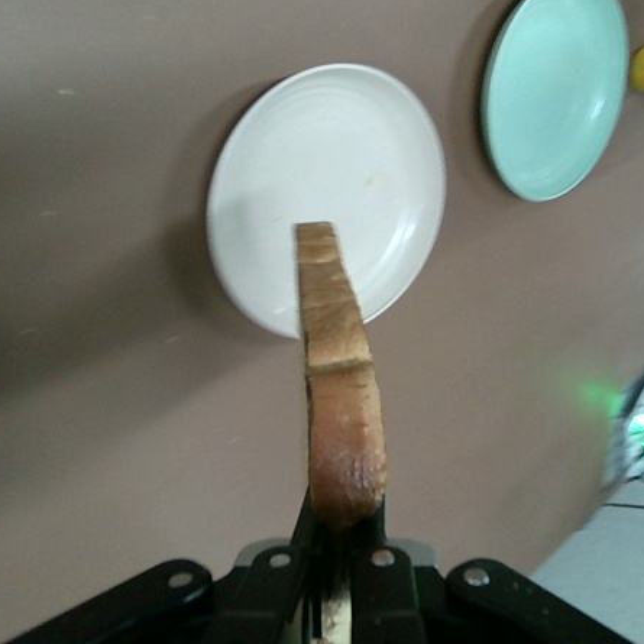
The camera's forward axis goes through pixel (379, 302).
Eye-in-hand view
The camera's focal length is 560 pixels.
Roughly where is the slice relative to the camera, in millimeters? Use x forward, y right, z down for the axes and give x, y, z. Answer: 133, -9, 21
